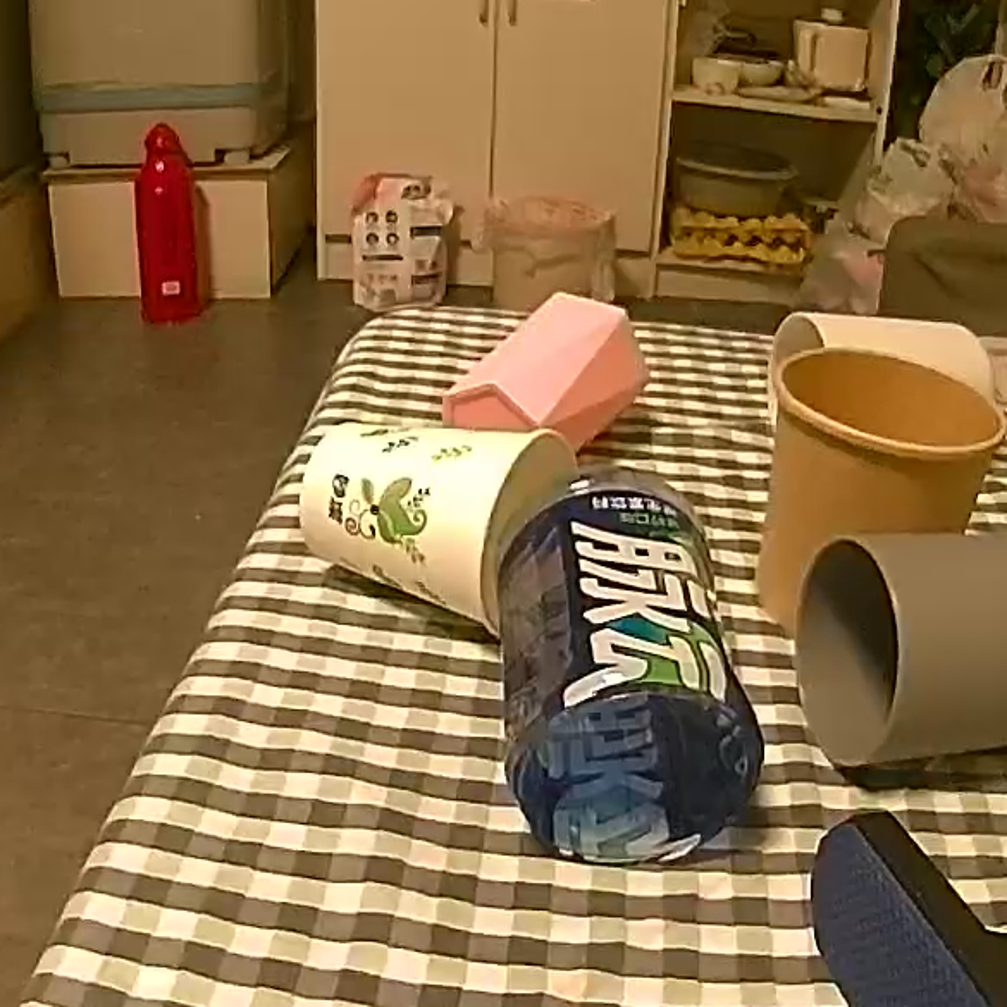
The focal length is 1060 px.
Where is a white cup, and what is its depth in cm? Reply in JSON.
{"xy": [419, 508], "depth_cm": 34.1}
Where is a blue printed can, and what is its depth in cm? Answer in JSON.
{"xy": [630, 725], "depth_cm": 24.6}
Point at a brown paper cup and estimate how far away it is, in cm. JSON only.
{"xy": [889, 446], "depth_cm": 30.4}
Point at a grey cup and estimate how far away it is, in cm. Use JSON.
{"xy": [926, 641], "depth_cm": 26.5}
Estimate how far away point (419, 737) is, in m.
0.319
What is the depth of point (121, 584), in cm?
125.6
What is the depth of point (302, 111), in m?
2.112
